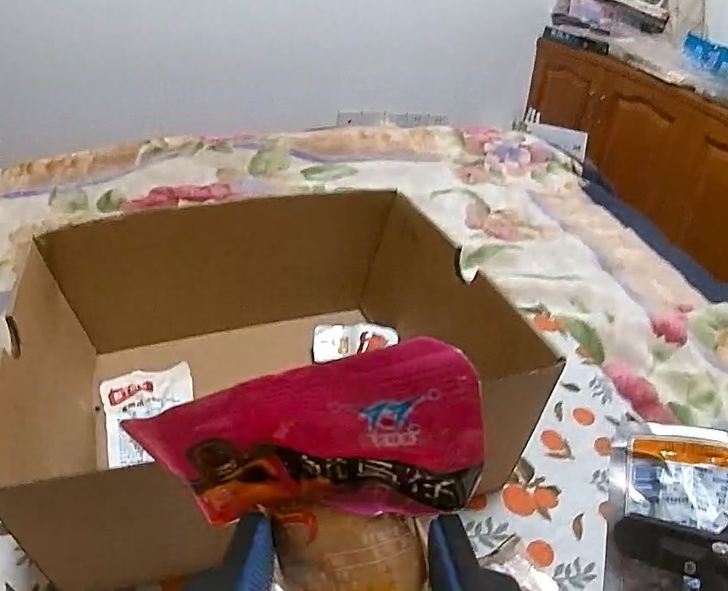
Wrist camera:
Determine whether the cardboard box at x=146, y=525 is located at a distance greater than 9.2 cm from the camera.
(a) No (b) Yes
b
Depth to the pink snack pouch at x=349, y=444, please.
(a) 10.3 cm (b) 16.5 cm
a
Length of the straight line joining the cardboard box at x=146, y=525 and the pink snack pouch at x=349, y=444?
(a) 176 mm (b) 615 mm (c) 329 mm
a
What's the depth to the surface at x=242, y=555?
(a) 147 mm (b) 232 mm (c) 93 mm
c
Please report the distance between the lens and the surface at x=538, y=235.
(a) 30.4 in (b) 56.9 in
a
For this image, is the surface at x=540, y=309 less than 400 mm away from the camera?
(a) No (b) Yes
a
